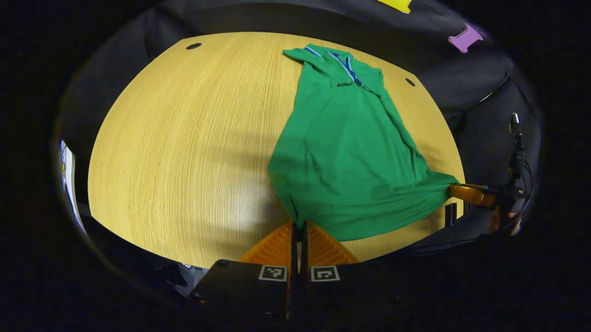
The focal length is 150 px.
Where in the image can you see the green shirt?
(351, 152)

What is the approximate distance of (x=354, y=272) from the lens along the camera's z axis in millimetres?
45

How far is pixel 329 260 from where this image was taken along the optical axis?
61 millimetres

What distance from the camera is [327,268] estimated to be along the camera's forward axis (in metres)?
0.050

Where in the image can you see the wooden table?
(184, 138)
